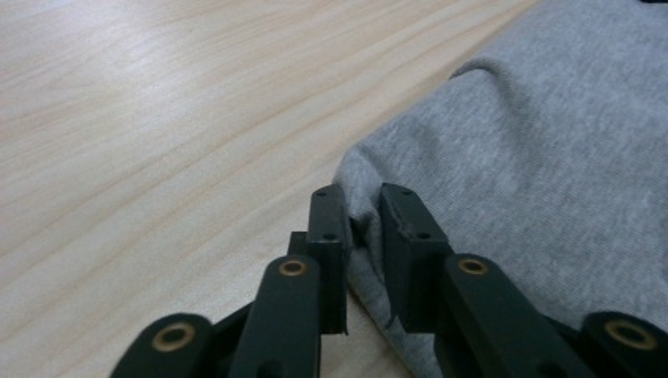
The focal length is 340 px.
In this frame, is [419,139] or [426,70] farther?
[426,70]

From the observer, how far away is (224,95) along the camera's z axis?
14.2cm

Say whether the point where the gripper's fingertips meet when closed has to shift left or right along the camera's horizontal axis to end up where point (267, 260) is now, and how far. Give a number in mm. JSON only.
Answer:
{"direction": "left", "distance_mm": 32}

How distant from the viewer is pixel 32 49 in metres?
0.148

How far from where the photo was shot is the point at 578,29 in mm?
125

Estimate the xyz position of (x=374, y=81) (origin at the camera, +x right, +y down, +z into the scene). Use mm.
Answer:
(18, -48, 151)

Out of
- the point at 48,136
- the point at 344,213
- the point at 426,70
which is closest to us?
the point at 344,213

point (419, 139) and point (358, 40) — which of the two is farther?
point (358, 40)

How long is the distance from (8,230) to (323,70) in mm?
129

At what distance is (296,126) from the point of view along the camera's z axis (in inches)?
5.41

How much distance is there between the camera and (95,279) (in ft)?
0.351

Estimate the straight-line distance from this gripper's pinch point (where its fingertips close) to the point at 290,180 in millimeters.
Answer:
31

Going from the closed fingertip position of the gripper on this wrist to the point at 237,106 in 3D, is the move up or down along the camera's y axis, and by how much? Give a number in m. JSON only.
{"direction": "up", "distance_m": 0.042}

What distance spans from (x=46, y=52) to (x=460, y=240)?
0.184 metres

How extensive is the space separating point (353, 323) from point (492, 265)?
4.6cm

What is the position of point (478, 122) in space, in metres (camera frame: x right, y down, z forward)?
(0.040, -0.019, 0.094)

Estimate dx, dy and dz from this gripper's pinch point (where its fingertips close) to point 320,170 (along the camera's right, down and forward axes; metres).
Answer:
(-0.015, -0.014, 0.016)

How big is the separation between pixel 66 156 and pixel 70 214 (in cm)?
2.5

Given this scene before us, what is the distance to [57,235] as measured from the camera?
112 mm

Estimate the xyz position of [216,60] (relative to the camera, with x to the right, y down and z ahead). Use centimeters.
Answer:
(-5.2, -5.7, 15.1)

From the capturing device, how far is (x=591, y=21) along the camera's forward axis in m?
0.131

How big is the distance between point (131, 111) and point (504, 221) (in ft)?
0.460

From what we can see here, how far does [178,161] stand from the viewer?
0.127 meters

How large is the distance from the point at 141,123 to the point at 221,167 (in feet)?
0.128

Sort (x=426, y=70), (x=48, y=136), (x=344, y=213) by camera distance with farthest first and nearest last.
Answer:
(x=426, y=70) → (x=48, y=136) → (x=344, y=213)

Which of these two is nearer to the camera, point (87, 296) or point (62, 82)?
point (87, 296)

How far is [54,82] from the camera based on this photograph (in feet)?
0.461
